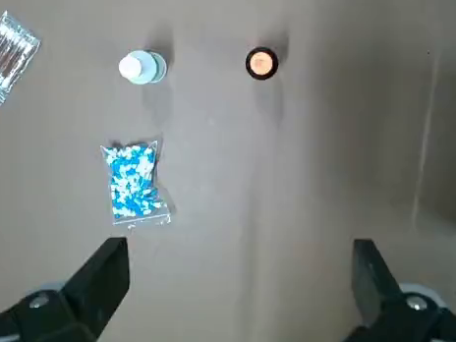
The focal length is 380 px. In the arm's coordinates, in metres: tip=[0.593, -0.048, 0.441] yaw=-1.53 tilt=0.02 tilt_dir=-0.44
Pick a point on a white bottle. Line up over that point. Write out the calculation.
White bottle: pixel (144, 67)
Spot straight below the gripper: (260, 122)
Error right in the picture ≈ -0.153 m
Error up in the picture ≈ 0.085 m
Picture right, in the arm's axes = (cos(yaw), sin(yaw)) = (cos(-1.53), sin(-1.53)) = (0.041, -0.999)
Picture up, in the arm's axes = (-sin(yaw), cos(yaw)) = (0.999, 0.041)
Move = error right × picture right + error up × picture up = -0.153 × (0.041, -0.999) + 0.085 × (0.999, 0.041) = (0.079, 0.156) m
New position = tip + move = (0.593, -0.048) + (0.079, 0.156) = (0.672, 0.108) m
Distance to move = √(0.079² + 0.156²) = 0.175 m
Lined up to begin with (within 0.02 m)? 0.175 ≥ 0.02, so no
